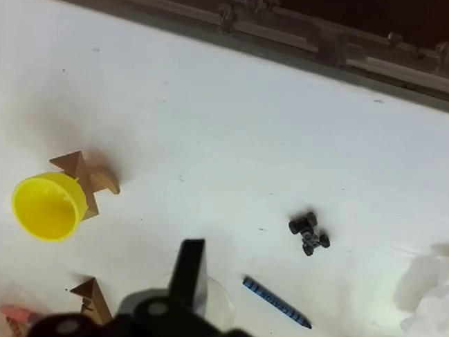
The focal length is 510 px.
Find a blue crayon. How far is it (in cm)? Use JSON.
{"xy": [278, 301], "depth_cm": 51.1}
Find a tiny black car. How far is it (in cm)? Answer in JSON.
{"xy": [308, 233], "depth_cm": 46.8}
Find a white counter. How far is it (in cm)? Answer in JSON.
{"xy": [246, 116], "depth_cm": 45.0}
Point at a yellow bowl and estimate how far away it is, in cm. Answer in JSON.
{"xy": [48, 207], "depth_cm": 44.8}
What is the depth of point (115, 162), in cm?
48.6
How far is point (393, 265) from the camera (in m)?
0.48
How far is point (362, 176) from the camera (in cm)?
45.4
